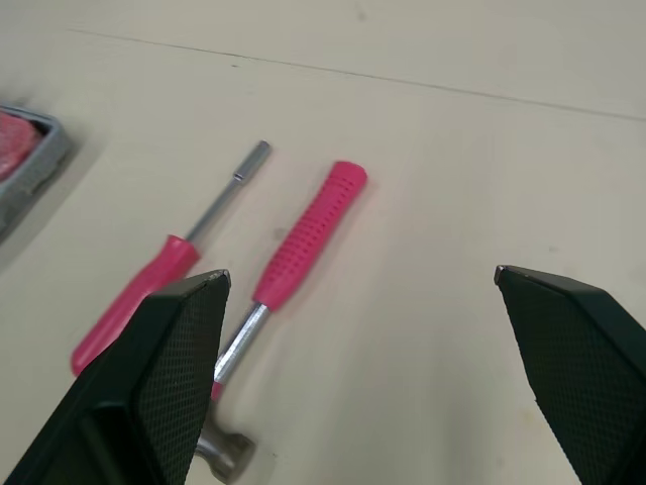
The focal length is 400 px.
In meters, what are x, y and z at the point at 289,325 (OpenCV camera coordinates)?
(-0.018, 0.043, 0.205)

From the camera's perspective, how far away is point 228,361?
193mm

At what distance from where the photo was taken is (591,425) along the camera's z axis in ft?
0.219

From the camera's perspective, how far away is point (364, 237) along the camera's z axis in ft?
0.743

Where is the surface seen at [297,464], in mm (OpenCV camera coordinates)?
(-12, 96, 172)

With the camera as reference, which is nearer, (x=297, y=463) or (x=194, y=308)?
(x=194, y=308)

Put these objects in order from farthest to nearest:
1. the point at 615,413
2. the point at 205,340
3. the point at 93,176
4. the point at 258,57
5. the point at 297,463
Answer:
the point at 258,57, the point at 93,176, the point at 297,463, the point at 205,340, the point at 615,413

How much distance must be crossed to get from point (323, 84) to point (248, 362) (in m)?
0.209

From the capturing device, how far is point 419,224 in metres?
0.228

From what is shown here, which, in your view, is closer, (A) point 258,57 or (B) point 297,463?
(B) point 297,463

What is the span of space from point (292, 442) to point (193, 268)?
4.31 inches

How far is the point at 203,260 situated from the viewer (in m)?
0.230

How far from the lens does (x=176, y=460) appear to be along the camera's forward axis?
0.219ft

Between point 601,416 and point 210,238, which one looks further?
point 210,238

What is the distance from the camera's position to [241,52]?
1.087 ft

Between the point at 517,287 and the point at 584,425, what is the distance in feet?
0.105

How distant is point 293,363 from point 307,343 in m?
0.012

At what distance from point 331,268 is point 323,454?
0.091 m

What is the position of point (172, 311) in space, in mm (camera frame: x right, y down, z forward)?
(-27, 12, 69)

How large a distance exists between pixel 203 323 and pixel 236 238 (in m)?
0.157

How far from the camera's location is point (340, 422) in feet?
0.583

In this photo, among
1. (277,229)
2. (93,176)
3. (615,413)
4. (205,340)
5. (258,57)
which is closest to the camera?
(615,413)

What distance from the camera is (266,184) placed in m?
0.254
